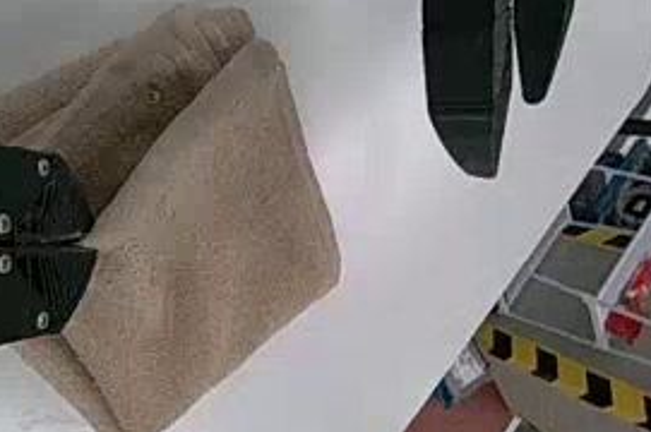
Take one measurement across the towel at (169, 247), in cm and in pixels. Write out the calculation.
Physical size ≈ 20.2 cm
Edges: (76, 60), (231, 370)
Size in the image = √((231 − 76)² + (370 − 60)²) = 347 px
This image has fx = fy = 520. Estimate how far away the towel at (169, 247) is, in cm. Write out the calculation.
Depth = focal length × physical size ÷ size in the image = 520 × 20.2 ÷ 347 = 30.3 cm
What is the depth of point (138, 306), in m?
0.278
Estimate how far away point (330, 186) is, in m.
0.394
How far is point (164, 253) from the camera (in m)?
0.280
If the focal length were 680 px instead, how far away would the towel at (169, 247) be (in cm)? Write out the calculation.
Depth = focal length × physical size ÷ size in the image = 680 × 20.2 ÷ 347 = 39.6 cm
